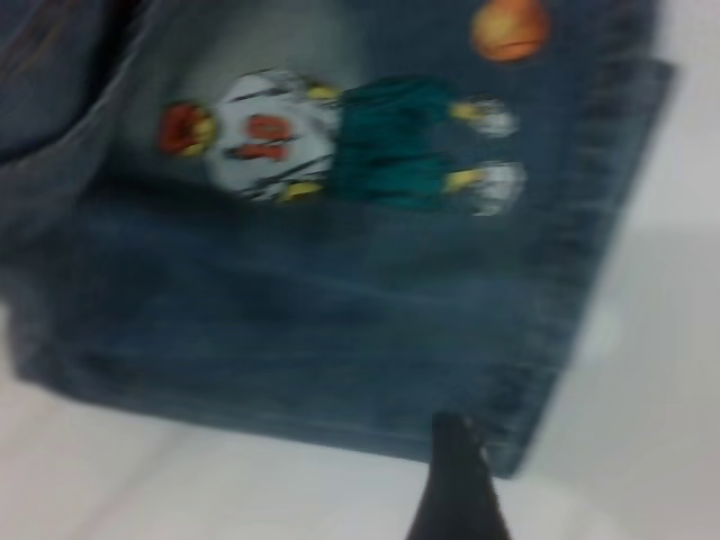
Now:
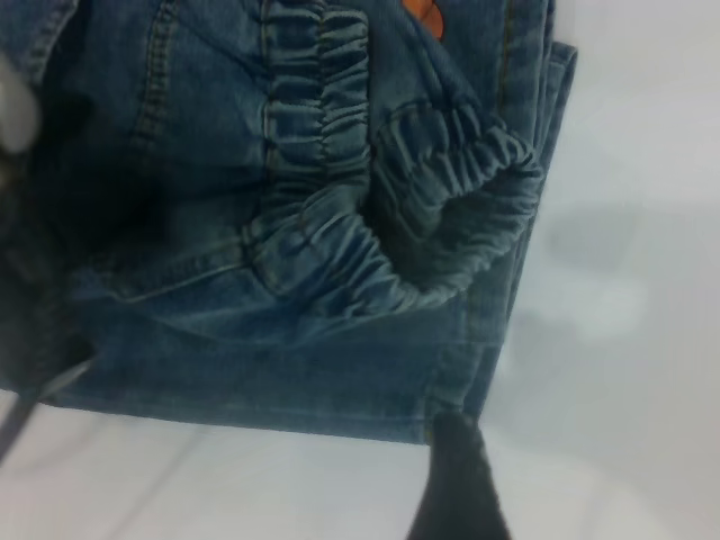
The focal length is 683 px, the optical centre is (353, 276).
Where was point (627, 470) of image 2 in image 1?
[685, 510]
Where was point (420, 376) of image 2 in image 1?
[472, 396]
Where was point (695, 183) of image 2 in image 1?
out of view
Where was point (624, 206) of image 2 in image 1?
[700, 233]
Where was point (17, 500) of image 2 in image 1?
[28, 498]
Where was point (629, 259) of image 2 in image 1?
[701, 289]
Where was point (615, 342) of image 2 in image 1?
[682, 375]
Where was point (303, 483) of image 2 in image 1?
[337, 500]
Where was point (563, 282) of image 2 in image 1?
[629, 308]
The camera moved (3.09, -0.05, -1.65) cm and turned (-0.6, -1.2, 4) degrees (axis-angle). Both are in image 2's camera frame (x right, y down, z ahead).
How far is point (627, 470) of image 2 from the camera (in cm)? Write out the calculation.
Match in image 1: (685, 510)
Lens distortion: small
Corrected for the turn = (685, 510) rotated by (0.6, 1.2, -4) degrees = (717, 480)
Shift in x = 717 - 627 = 90 px
Pixels from centre = 717 - 353 = 364 px
Depth = (focal length × move right - pixels from centre × move ahead) / shift = (683 × 3.09 - 364 × (-1.65)) / 90 = (2110.47 - (-600.6)) / 90 = 2711.07 / 90 = 30.1 cm
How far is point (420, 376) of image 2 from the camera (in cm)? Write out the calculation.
Match in image 1: (472, 396)
Lens distortion: small
Corrected for the turn = (472, 396) rotated by (0.6, 1.2, -4) degrees = (494, 380)
Shift in x = 494 - 420 = 74 px
Pixels from centre = 494 - 353 = 141 px
Depth = (focal length × move right - pixels from centre × move ahead) / shift = (683 × 3.09 - 141 × (-1.65)) / 74 = (2110.47 - (-232.65)) / 74 = 2343.12 / 74 = 31.7 cm
